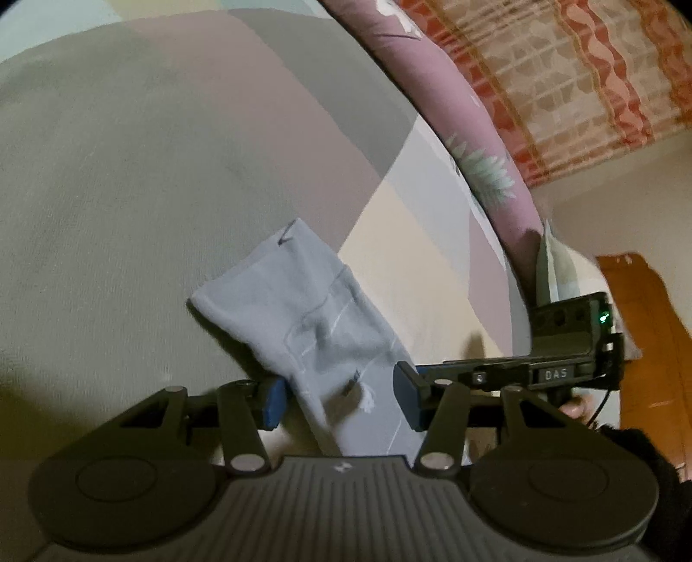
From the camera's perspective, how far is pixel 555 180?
5.960 ft

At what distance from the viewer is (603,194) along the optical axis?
1694mm

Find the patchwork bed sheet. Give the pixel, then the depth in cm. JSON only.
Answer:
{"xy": [173, 173], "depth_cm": 12.7}

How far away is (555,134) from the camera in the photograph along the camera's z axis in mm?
1584

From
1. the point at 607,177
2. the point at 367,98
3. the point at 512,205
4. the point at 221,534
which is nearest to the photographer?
the point at 221,534

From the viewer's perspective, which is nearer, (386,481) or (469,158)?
(386,481)

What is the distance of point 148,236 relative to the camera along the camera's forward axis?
0.366 ft

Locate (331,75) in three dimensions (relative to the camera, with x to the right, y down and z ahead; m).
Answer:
(-0.012, -0.229, 0.285)

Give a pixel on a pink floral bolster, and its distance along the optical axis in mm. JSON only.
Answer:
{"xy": [454, 112], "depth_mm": 489}

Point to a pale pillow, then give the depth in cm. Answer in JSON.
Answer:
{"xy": [553, 267], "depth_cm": 57.8}

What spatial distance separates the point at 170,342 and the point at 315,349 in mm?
67

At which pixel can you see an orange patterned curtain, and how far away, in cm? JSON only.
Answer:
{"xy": [562, 64], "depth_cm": 125.0}

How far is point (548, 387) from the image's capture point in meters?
0.195

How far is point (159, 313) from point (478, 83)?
2.154 meters

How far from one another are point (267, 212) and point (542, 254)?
643 mm

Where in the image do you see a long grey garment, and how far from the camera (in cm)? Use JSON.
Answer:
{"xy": [311, 311], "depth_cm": 15.2}

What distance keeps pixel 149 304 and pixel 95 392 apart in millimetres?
40

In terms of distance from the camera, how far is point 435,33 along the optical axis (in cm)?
140.4

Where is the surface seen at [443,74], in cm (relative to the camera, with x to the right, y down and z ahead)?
(18.2, -39.3, 46.5)

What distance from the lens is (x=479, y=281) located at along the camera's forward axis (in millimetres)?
409

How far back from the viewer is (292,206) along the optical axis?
180mm

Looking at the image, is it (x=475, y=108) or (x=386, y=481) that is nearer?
(x=386, y=481)
